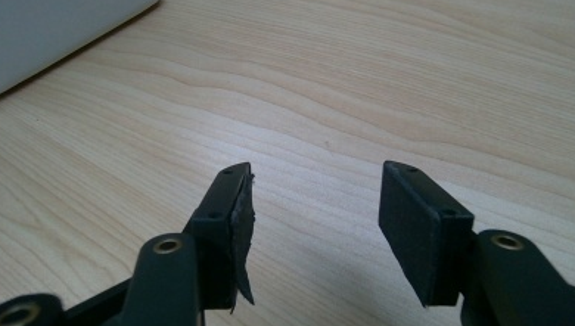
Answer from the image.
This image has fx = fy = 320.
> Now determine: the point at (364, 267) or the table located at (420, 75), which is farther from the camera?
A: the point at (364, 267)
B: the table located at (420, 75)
B
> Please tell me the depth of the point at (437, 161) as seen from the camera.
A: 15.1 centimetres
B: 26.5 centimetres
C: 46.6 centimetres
A
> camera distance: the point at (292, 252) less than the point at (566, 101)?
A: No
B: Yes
B
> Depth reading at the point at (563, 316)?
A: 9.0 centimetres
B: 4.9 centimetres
B
